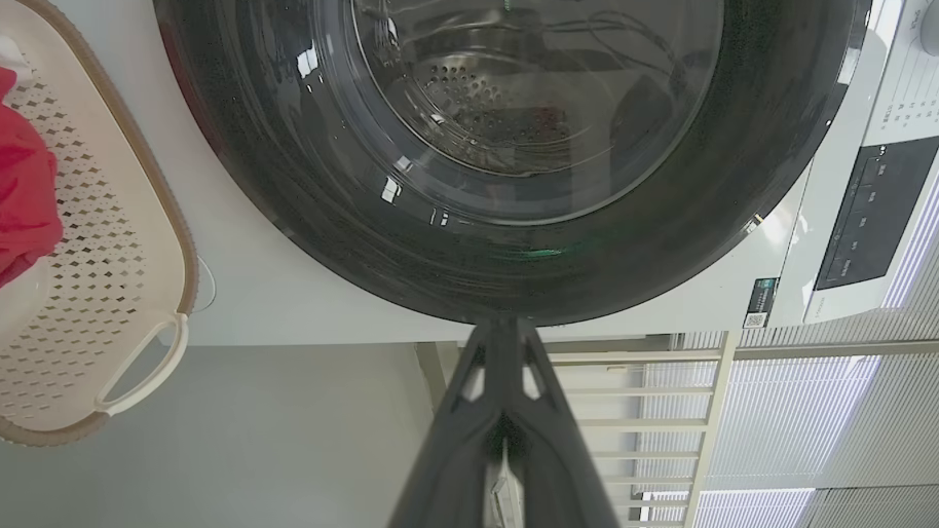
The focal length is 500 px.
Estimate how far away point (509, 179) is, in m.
0.433
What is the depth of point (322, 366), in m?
0.954
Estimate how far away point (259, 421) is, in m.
0.752
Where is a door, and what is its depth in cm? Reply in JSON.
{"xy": [272, 175], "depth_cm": 38.1}
